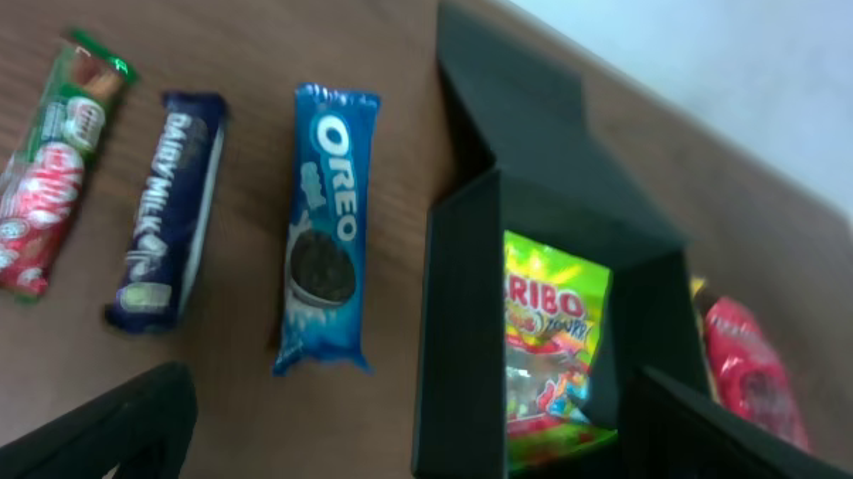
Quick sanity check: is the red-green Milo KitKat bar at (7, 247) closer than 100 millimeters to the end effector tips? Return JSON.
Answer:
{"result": false}
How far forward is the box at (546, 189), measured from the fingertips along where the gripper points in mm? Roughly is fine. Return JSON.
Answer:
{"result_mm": 217}
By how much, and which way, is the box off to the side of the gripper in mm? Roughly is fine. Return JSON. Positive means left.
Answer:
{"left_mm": -96}
